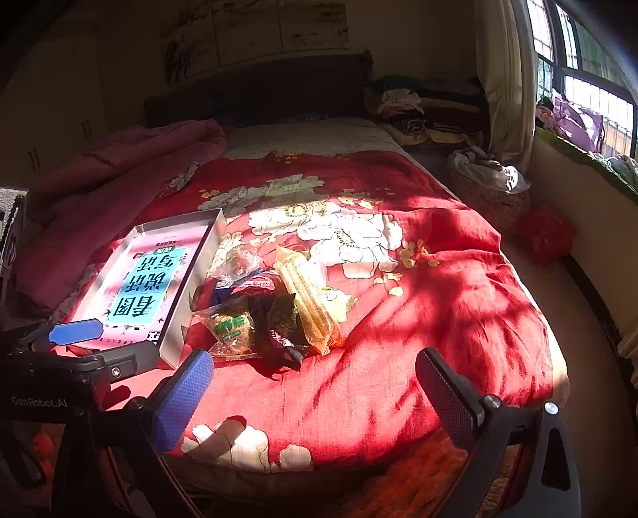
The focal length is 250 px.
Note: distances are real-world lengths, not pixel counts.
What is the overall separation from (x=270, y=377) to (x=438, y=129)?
1.75m

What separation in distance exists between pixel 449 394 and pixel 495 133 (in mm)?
1863

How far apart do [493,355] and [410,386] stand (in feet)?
0.32

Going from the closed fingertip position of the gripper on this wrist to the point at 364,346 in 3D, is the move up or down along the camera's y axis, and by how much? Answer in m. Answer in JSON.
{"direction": "down", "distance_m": 0.026}

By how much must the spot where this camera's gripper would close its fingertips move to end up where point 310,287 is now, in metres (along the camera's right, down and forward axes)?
(-0.005, -0.029, 0.084)

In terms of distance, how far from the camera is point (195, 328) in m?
0.27

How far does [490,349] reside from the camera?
19.9 centimetres

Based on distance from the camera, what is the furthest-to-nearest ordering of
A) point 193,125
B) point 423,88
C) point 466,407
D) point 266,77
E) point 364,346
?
point 266,77 → point 423,88 → point 193,125 → point 364,346 → point 466,407

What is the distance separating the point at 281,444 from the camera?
0.564 ft

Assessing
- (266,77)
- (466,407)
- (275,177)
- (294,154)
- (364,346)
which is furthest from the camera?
(266,77)

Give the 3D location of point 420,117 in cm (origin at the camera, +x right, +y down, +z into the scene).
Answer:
(70.5, -108.8, 127.9)

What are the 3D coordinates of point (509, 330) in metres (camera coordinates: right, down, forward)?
(0.221, 0.058, 0.209)

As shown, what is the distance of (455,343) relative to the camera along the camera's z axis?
21.2 centimetres

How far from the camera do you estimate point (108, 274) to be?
1.106ft

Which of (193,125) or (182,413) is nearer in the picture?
(182,413)

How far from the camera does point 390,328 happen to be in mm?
231

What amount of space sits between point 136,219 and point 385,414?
680mm

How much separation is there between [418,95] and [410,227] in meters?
1.63

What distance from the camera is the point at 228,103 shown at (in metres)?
1.67

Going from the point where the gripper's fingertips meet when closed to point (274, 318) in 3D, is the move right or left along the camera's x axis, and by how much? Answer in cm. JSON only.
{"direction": "left", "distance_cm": 3.8}

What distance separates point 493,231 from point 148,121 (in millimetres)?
2824

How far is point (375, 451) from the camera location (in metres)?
0.17

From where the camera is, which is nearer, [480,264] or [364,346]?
[364,346]

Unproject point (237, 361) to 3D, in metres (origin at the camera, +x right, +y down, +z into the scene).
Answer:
(-0.082, 0.086, 0.236)

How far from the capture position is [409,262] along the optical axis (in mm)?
326

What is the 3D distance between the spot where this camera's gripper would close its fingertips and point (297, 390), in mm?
95
